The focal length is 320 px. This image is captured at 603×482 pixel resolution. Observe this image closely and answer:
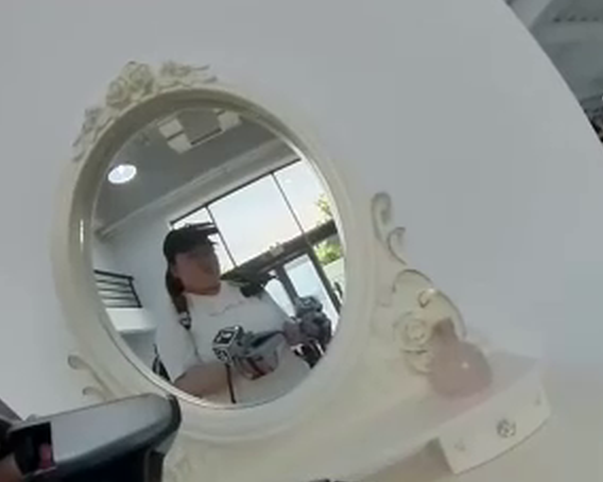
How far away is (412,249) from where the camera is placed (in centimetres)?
50.2

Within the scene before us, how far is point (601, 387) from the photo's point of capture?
33.3cm

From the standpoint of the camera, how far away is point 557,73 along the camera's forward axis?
0.631 meters

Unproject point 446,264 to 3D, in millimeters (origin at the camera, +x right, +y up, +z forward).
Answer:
(238, -31, 496)

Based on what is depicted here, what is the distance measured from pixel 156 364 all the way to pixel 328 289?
0.339 meters

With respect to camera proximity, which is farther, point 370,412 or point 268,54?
point 268,54

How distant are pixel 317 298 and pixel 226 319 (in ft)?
0.537

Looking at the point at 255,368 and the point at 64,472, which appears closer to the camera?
the point at 64,472

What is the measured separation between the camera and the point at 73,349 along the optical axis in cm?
48.9

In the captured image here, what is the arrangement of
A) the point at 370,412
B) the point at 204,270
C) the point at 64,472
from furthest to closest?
1. the point at 204,270
2. the point at 370,412
3. the point at 64,472

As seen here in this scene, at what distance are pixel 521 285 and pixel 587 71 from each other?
4.714m

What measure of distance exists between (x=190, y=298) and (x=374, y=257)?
32.8 centimetres

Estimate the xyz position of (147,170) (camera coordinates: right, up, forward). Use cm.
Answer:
(-29.8, 14.5, 61.6)

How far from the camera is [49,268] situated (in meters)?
0.528

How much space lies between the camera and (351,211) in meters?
0.508

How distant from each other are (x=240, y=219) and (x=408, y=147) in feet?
1.043

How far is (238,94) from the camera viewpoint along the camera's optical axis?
0.567 metres

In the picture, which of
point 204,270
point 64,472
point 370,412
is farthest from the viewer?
point 204,270

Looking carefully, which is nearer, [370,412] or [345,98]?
[370,412]

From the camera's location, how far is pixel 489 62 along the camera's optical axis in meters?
0.621

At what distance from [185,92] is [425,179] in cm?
45.7

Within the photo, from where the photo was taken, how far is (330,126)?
0.559m

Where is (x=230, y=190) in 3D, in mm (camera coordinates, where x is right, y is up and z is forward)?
(-128, 94, 590)
